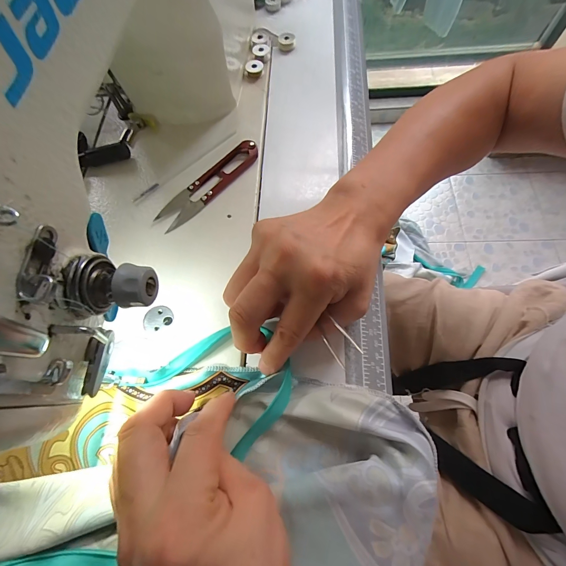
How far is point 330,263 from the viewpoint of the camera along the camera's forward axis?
171mm

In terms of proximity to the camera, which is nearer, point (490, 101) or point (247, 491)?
point (247, 491)

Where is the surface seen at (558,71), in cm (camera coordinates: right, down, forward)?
(22.5, -17.3, 24.1)

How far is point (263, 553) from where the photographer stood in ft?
0.441

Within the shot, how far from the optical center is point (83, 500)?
183mm

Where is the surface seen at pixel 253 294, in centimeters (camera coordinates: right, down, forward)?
(-1.8, 0.7, 17.8)

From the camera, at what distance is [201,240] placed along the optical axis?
0.860 ft

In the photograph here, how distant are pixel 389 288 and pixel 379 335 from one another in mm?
207

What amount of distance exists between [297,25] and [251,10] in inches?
2.50

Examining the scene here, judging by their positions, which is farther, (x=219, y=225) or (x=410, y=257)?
(x=410, y=257)

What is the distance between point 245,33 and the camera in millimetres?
360

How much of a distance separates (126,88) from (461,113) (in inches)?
11.98

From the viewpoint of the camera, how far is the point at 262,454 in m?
0.198

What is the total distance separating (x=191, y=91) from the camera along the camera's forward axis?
28.4 cm

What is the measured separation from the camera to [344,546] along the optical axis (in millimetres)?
163

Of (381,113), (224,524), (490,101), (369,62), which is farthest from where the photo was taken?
(381,113)

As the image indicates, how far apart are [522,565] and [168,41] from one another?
0.592m

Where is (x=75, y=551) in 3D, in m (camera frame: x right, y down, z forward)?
(-0.124, 0.160, 0.175)

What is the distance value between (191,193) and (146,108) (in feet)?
0.353

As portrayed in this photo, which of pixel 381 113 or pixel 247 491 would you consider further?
pixel 381 113

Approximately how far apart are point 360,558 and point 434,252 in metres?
1.060

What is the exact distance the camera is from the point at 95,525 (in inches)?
6.95

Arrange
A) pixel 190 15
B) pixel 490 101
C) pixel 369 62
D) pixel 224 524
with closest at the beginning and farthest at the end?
1. pixel 224 524
2. pixel 190 15
3. pixel 490 101
4. pixel 369 62
